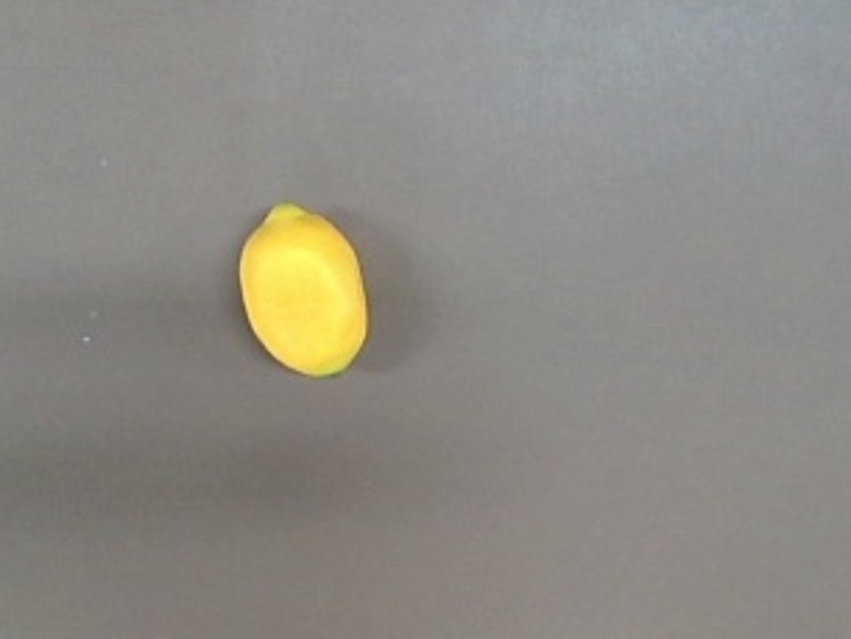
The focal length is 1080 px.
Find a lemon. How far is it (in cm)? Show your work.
Pixel: (302, 291)
Endpoints: (285, 206), (320, 378)
Size in the image = sqrt((320 - 285)^2 + (378 - 206)^2) = 176 px
Actual size ≈ 9.0 cm
Depth = focal length * actual size / size in the image = 1080 * 9.0 / 176 = 55.2 cm
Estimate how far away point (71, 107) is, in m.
0.58
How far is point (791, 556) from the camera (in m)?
0.62
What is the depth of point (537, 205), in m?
0.58
